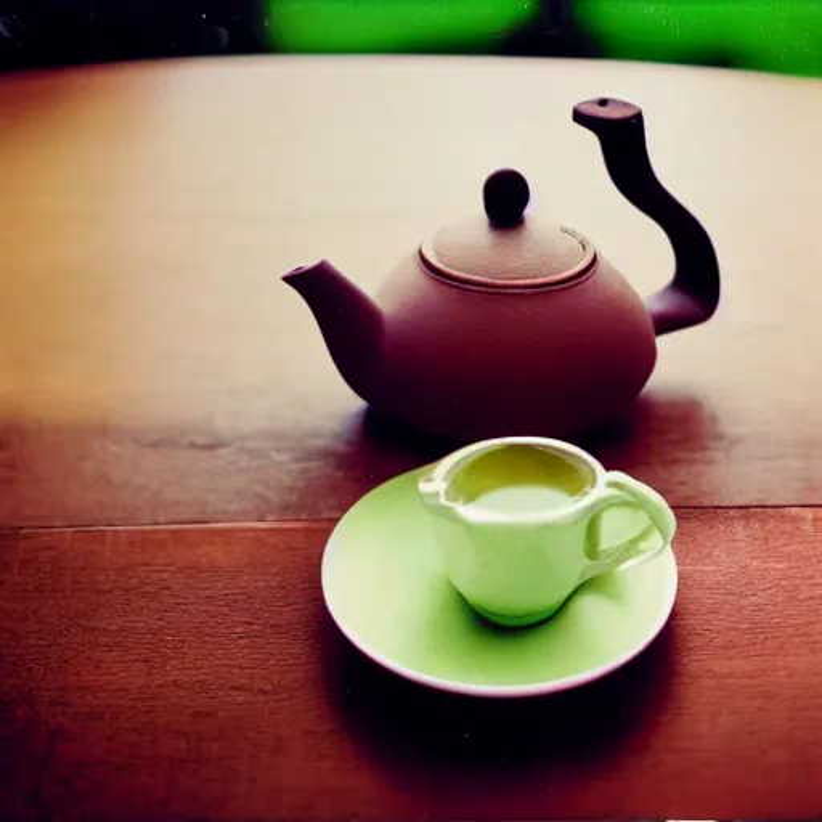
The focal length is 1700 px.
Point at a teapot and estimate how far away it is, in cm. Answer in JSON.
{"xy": [517, 310], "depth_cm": 73.5}
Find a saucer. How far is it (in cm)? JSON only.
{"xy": [453, 633], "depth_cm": 64.6}
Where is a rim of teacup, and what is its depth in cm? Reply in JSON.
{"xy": [490, 516], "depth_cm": 62.0}
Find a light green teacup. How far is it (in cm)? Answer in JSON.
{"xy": [533, 524], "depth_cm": 61.4}
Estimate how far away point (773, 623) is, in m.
0.656
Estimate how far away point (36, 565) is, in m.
0.704
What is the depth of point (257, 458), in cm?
77.1
